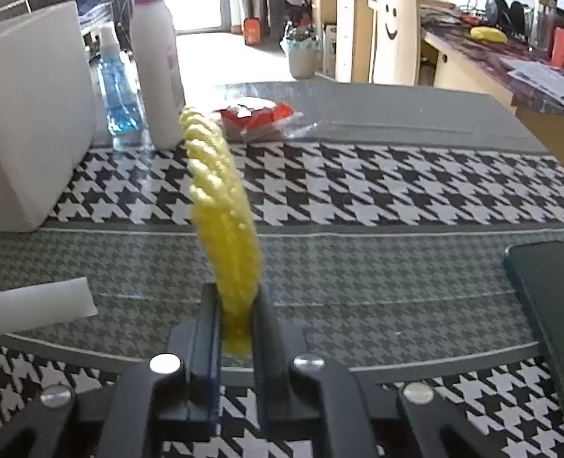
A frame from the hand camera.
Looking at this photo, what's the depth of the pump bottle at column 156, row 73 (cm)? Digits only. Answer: 26.4
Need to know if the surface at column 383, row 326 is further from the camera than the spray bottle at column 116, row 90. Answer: No
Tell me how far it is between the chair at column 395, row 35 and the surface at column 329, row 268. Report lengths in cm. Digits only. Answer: 87.6
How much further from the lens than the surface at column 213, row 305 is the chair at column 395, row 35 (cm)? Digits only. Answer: 73.7
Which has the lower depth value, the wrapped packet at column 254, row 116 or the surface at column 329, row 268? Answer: surface at column 329, row 268
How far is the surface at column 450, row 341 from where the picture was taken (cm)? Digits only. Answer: 17.6
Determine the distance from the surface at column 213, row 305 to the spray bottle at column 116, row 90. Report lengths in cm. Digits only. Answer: 30.0
